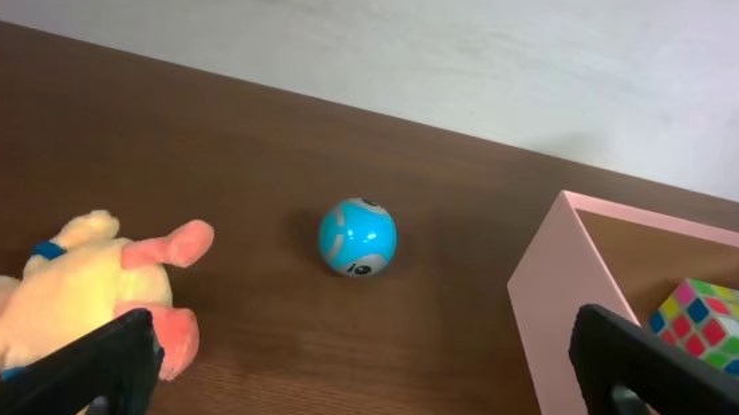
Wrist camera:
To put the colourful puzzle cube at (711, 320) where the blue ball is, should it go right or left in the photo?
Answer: left
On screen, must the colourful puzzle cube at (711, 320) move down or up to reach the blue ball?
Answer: up
